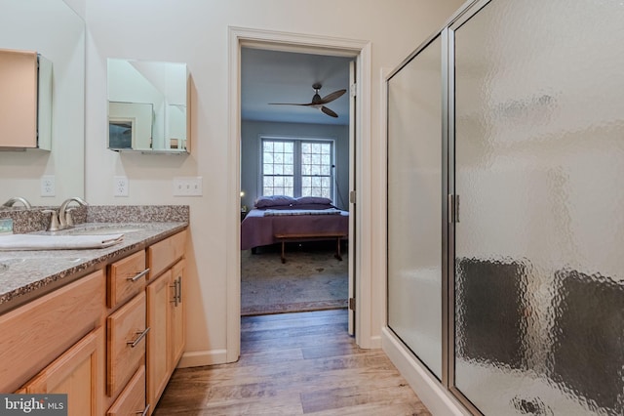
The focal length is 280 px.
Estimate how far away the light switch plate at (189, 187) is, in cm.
170.8
